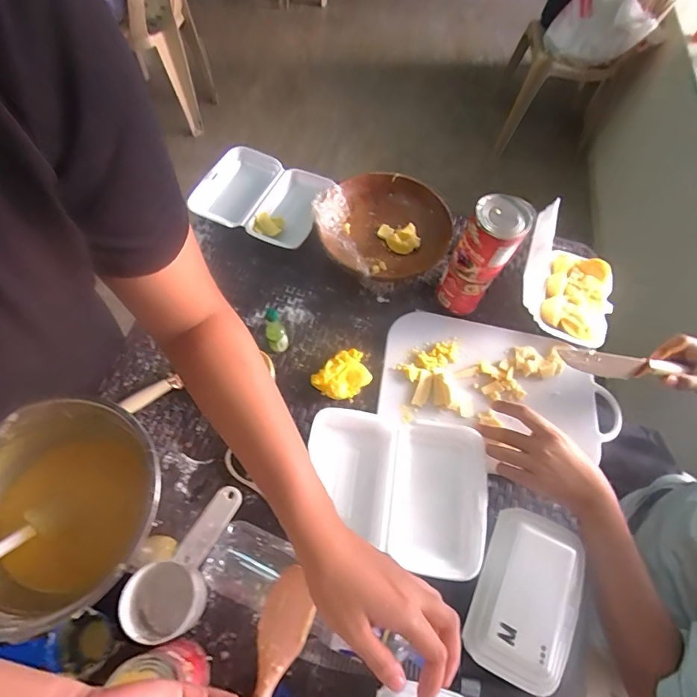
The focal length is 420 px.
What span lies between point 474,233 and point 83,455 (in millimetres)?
574

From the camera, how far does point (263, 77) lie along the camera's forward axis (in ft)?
6.50

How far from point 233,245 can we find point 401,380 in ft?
1.19

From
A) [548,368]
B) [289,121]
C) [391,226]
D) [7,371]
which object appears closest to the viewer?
[7,371]

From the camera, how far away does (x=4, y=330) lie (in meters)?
0.23

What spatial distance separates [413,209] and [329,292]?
0.717ft

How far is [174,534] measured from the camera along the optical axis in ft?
1.76

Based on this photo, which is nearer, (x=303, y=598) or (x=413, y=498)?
(x=303, y=598)

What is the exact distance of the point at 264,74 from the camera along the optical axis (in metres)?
1.99

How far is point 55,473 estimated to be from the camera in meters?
0.52

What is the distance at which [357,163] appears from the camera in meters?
1.89

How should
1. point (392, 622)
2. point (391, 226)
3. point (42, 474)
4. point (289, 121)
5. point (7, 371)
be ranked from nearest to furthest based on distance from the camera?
point (7, 371)
point (392, 622)
point (42, 474)
point (391, 226)
point (289, 121)

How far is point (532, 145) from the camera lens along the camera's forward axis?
1707mm

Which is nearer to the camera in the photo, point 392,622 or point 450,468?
point 392,622

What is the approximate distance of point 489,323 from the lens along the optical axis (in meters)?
0.70

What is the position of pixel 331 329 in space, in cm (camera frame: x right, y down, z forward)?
(-2.7, -3.1, 67.9)

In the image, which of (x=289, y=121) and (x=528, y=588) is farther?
(x=289, y=121)

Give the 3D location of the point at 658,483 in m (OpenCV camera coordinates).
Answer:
(0.544, 0.236, 0.739)

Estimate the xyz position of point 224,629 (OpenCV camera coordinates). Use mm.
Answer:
(-146, 330, 494)

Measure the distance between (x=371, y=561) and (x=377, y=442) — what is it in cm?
24.9

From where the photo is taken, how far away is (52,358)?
0.869 ft

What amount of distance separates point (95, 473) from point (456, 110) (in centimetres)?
179.5

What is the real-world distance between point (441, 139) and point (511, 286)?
1378 mm
